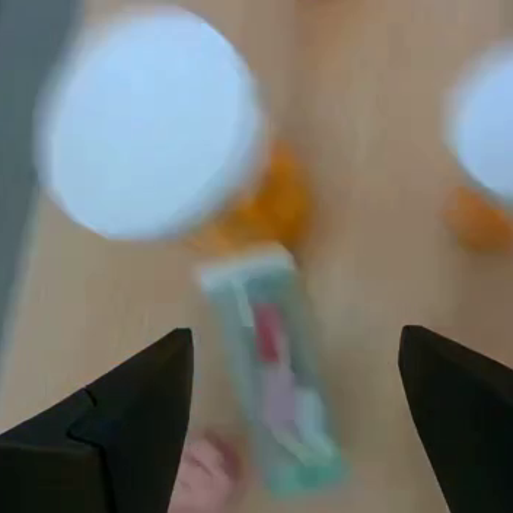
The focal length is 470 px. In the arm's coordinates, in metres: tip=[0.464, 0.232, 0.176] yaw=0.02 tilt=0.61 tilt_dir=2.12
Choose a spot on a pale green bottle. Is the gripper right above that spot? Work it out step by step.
Pale green bottle: at (271, 370)
Where the gripper would land: (319, 348)
Gap right in the image ≈ -0.014 m
Gap up in the image ≈ -0.006 m
Image right, in the arm's axes = (cos(yaw), sin(yaw)) = (cos(0.02), sin(0.02)) = (1.000, 0.020)
Image up, in the arm's axes = (-sin(yaw), cos(yaw)) = (-0.020, 1.000)
Move = gap right · image right + gap up · image up = -0.014 · (1.000, 0.020) + (-0.006) · (-0.020, 1.000) = (-0.014, -0.006) m
Target = tip + move = (0.464, 0.232) + (-0.014, -0.006) = (0.450, 0.226) m
Length of the move = √((-0.014)² + (-0.006)²) = 0.015 m
Lined up (within 0.02 m)? 0.015 < 0.02, so yes
